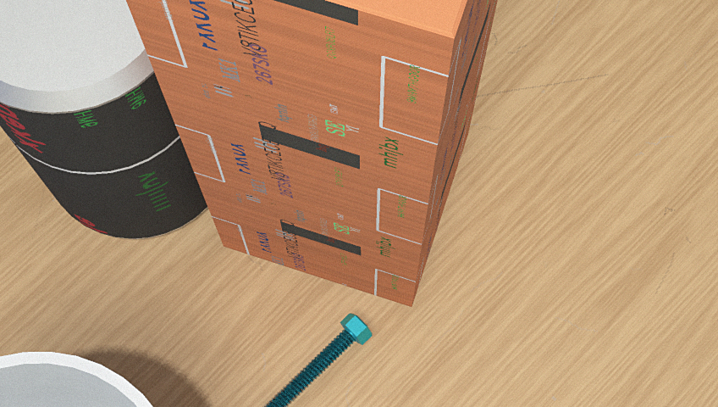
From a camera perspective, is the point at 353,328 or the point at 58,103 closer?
the point at 58,103

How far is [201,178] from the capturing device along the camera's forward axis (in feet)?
1.156

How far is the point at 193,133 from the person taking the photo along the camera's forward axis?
0.316m

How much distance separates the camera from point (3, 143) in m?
0.434

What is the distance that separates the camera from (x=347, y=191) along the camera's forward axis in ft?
1.047

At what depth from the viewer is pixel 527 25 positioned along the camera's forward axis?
0.448m

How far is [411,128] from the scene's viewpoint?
0.865 ft

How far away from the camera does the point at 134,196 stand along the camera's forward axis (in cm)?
37.8

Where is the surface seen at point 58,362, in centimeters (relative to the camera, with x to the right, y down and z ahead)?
(-7.6, 4.0, 31.3)

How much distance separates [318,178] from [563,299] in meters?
0.133

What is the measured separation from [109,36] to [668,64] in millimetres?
218

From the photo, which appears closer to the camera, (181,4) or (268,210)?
(181,4)

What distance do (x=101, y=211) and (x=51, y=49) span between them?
0.089 metres

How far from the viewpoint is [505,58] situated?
1.455ft

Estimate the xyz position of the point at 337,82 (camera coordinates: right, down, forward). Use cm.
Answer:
(-0.4, -2.5, 25.3)

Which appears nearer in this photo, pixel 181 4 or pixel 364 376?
pixel 181 4

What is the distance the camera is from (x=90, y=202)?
382mm

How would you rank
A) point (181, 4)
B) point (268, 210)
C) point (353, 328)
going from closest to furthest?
point (181, 4), point (268, 210), point (353, 328)

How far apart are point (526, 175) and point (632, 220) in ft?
0.130

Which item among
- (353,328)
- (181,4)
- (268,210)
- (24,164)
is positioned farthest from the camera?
(24,164)

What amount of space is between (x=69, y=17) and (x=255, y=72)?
0.248 feet

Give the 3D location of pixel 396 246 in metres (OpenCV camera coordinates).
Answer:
(0.011, 0.012, 0.352)

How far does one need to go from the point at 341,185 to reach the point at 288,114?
41mm
